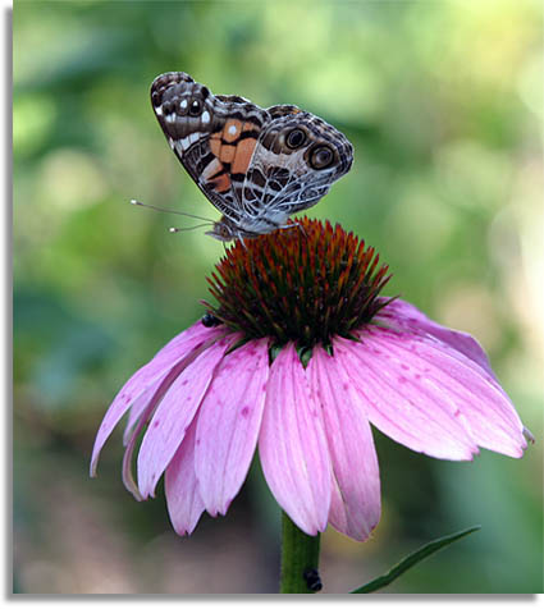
**How much length does the flower disc florets near (298, 284) have?**
3.2 cm.

**I'm about to grab the purple coneflower near (302, 387). How wide is it?**
6.4 cm.

**I'm trying to figure out if the green leaf near (412, 561) or the butterfly near (248, 154) is closer to the camera. Which?**
The green leaf.

